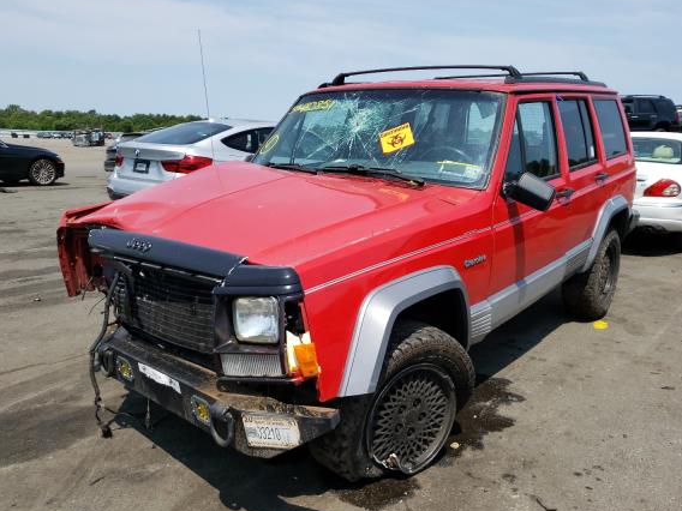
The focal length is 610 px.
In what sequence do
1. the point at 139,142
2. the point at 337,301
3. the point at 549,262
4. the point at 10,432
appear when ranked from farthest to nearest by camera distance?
the point at 139,142, the point at 549,262, the point at 10,432, the point at 337,301

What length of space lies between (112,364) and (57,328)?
7.77 feet

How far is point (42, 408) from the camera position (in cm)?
388

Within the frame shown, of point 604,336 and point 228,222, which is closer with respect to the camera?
point 228,222

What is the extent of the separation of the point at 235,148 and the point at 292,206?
5.88 m

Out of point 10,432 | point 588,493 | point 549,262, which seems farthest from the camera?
point 549,262

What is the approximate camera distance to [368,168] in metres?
3.70

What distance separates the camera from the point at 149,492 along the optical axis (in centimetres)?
305

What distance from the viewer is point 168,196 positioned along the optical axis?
3.46 meters

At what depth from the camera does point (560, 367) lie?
15.0 ft

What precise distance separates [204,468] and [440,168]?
2.13 m

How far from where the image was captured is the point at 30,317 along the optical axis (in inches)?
216

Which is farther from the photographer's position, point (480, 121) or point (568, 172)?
point (568, 172)

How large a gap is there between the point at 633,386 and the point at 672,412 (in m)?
0.38

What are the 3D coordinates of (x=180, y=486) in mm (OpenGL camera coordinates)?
(-810, -1168, -3102)

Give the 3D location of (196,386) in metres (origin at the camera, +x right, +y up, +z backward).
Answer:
(-0.64, -0.58, -2.71)

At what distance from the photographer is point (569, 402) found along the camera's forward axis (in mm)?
4013

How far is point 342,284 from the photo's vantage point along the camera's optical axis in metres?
2.59

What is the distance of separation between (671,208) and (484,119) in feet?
17.4

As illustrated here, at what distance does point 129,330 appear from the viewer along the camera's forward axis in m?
3.36

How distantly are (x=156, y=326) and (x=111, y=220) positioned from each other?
64 cm

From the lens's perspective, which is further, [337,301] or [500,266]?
[500,266]

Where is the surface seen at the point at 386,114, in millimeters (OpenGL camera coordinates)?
(289, 906, -3936)
